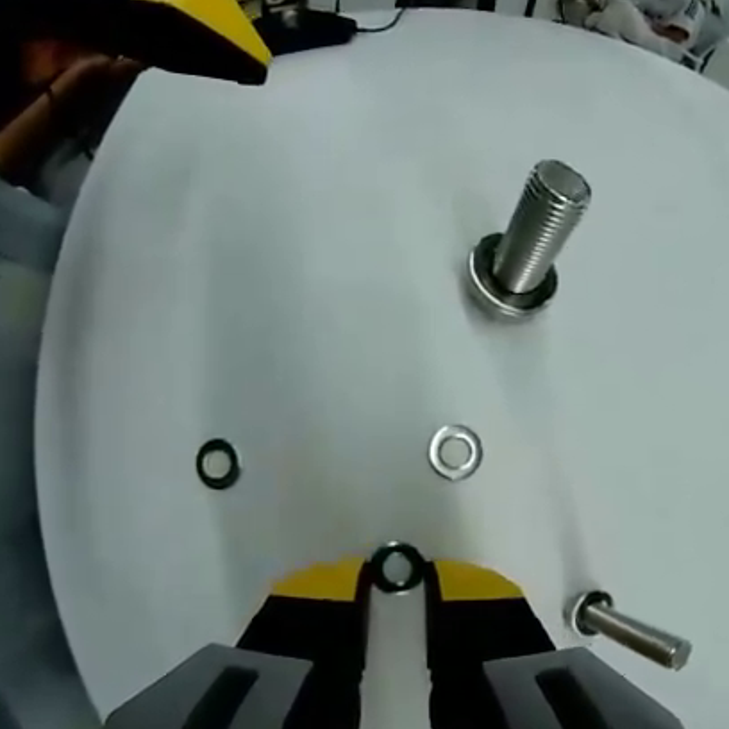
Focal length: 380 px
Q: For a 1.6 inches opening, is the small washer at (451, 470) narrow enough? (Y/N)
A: Y
